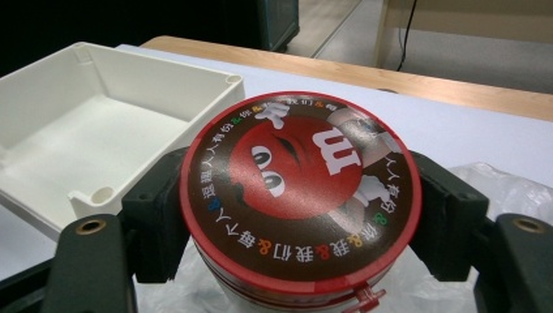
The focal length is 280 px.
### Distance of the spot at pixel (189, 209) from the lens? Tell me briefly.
The estimated depth of the spot at pixel (189, 209) from the camera is 7 centimeters.

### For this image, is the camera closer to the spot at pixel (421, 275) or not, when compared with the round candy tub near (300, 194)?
nope

